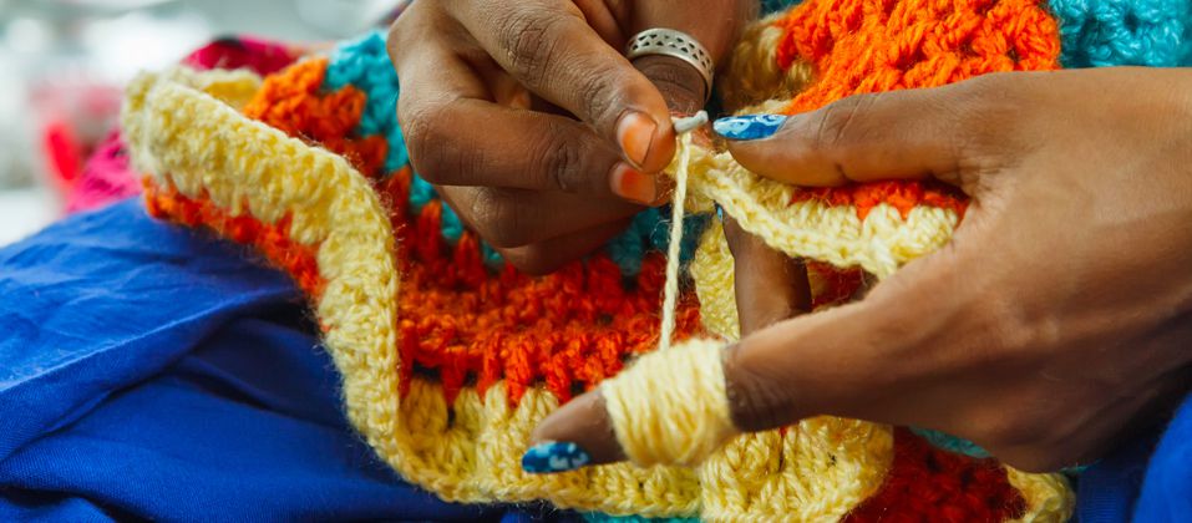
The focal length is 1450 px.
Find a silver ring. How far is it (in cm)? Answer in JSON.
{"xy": [674, 50], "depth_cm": 34.9}
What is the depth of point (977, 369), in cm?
28.3
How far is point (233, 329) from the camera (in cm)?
39.2
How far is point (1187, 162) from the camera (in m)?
0.283
